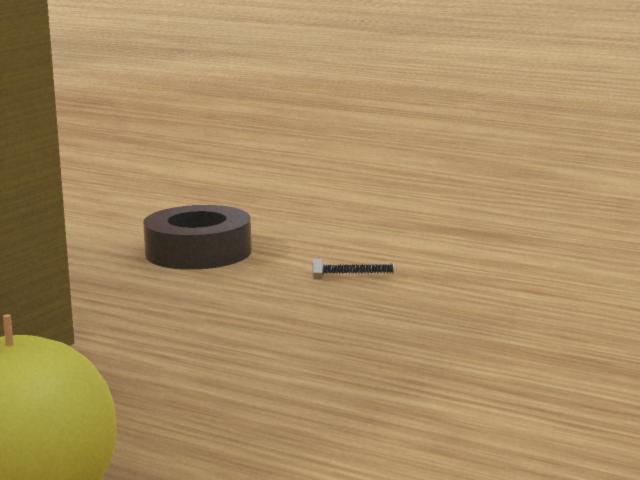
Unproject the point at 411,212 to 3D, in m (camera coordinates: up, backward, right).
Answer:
(0.016, -0.790, 0.055)

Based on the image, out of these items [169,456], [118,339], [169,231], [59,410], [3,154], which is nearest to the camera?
[59,410]

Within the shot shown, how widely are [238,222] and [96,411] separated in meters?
0.290

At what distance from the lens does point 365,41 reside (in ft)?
4.677

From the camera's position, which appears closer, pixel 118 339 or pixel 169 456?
pixel 169 456

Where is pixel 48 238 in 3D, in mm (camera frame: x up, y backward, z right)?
(1, -573, -117)

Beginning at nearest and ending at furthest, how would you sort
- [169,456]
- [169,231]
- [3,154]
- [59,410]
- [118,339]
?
[59,410]
[169,456]
[3,154]
[118,339]
[169,231]

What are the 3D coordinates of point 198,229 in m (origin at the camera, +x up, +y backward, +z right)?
(0.006, -0.698, -0.064)

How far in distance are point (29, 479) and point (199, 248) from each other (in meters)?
0.288

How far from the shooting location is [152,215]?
28.54 inches

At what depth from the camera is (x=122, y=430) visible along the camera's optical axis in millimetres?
509

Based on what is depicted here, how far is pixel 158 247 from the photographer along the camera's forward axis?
27.48 inches

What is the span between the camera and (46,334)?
0.581 meters

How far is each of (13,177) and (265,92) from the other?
0.623 meters

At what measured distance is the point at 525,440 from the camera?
494 mm

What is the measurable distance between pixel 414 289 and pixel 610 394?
148mm

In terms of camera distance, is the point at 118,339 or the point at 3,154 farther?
the point at 118,339

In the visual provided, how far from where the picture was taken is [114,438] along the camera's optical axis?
1.445ft

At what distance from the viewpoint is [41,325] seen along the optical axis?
57.7 cm

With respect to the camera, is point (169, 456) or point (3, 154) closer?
point (169, 456)

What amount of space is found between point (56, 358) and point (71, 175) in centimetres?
47.5

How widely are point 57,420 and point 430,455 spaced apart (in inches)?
5.60

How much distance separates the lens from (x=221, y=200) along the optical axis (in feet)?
2.701
